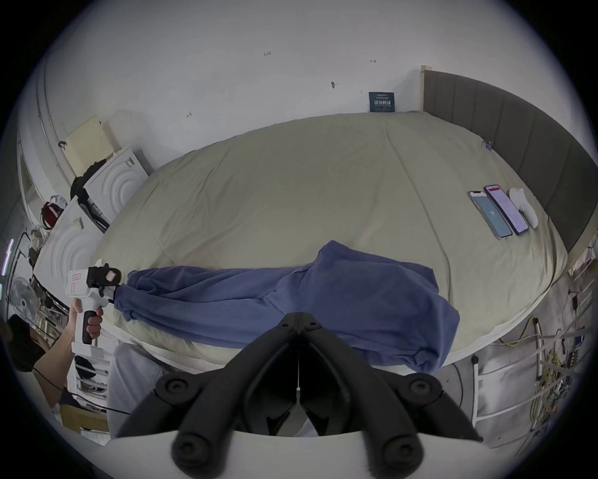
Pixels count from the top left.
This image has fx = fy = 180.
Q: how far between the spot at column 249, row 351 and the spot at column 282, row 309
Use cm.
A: 15.9
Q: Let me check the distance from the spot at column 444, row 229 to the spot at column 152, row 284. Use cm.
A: 58.0
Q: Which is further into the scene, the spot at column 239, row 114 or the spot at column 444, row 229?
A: spot at column 239, row 114
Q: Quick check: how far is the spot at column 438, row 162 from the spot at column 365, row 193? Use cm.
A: 29.0
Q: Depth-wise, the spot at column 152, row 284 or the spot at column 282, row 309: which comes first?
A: spot at column 282, row 309
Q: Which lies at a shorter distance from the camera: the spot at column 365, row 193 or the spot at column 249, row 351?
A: spot at column 249, row 351
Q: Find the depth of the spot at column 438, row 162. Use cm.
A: 37.2
